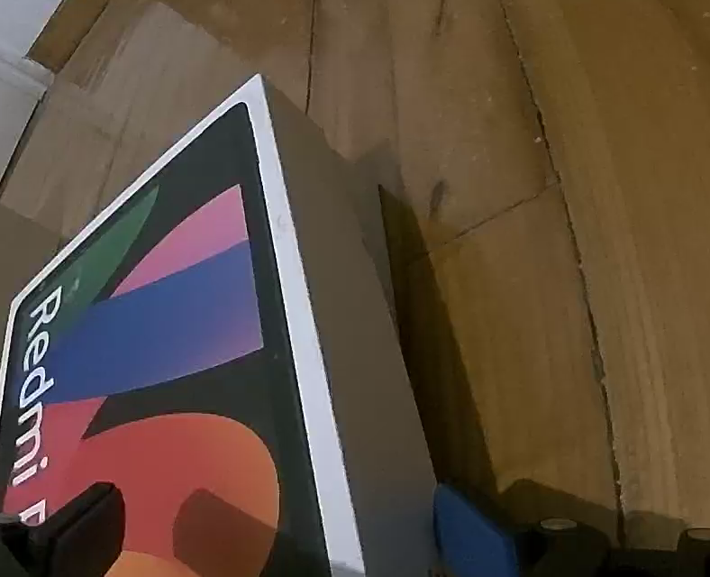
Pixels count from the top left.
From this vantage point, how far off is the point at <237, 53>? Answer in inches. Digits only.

21.3

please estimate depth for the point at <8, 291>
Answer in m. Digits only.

0.623

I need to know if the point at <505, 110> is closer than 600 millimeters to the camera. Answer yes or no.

yes

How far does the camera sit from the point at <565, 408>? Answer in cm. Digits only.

17.8

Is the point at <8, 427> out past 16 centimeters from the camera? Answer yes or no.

yes

